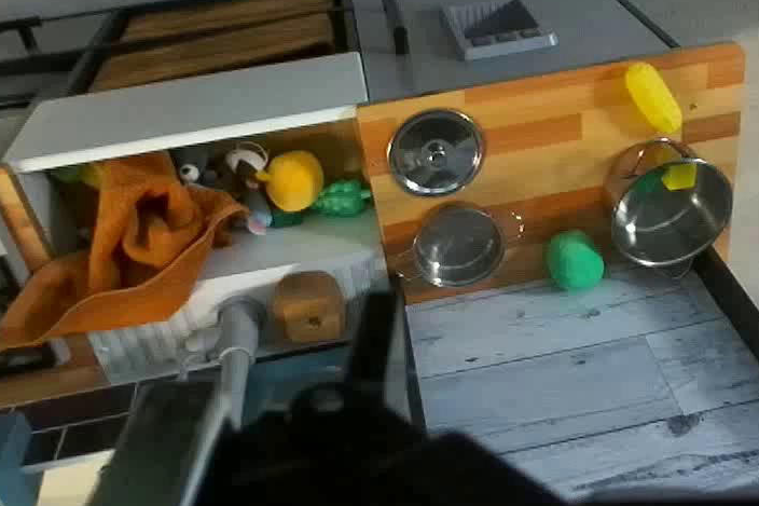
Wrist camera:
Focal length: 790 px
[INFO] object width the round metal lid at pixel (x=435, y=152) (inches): 4
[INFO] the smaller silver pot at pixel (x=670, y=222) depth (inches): 32
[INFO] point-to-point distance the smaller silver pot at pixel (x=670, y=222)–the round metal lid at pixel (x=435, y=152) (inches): 10
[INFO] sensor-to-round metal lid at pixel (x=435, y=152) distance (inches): 31
